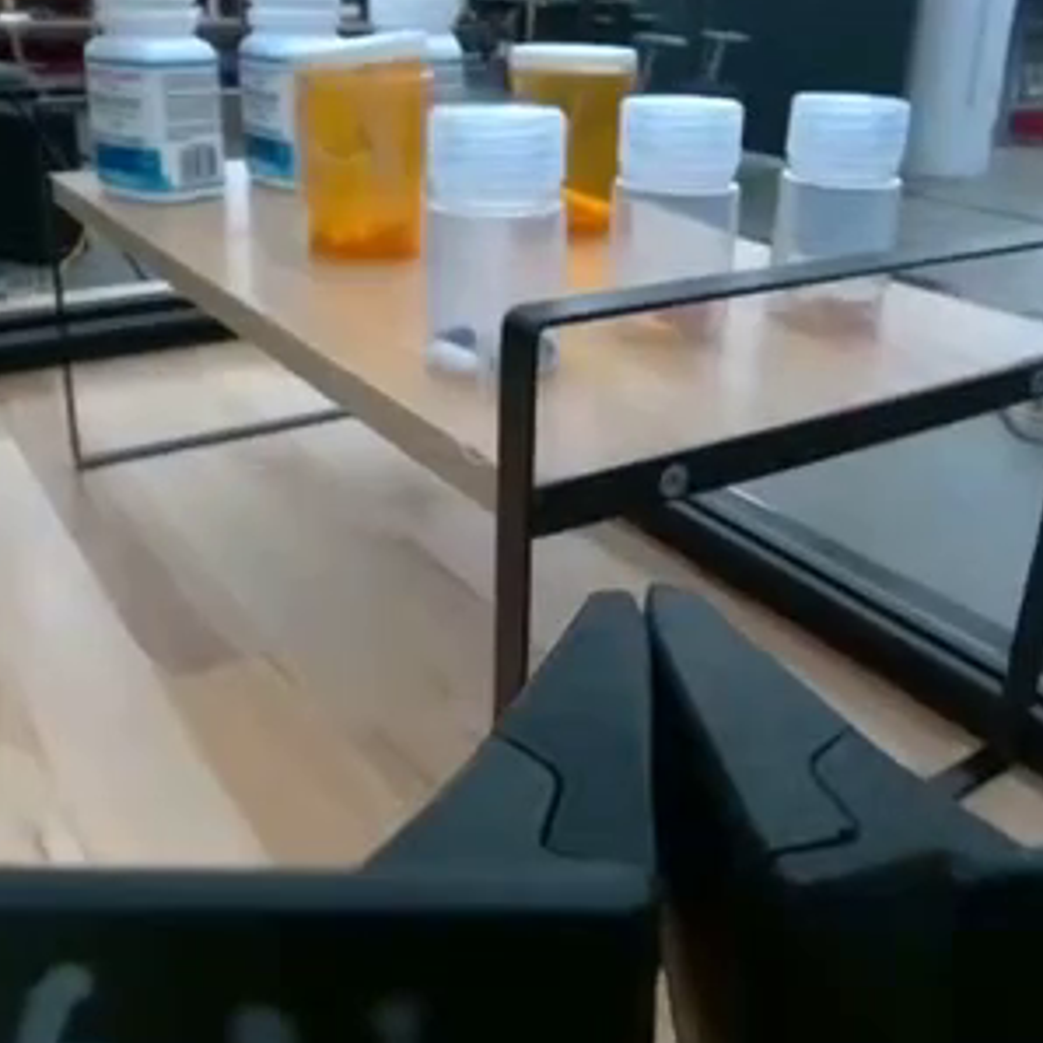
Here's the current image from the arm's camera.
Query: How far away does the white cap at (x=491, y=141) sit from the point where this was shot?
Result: 26.1 cm
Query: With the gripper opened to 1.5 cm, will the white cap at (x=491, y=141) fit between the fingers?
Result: no
